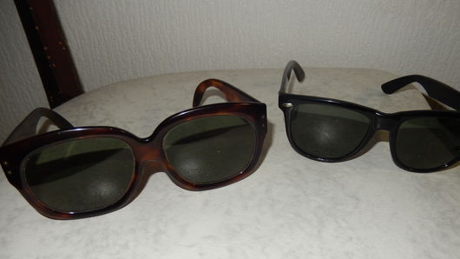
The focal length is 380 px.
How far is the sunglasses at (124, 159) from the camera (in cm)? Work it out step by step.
Edges: (4, 172), (268, 128)
True size ≈ 19.2 cm
Size in pixels = √((268 − 4)² + (172 − 128)²) = 268 px
Distance = focal length × true size / size in pixels = 380 × 19.2 / 268 = 27.2 cm
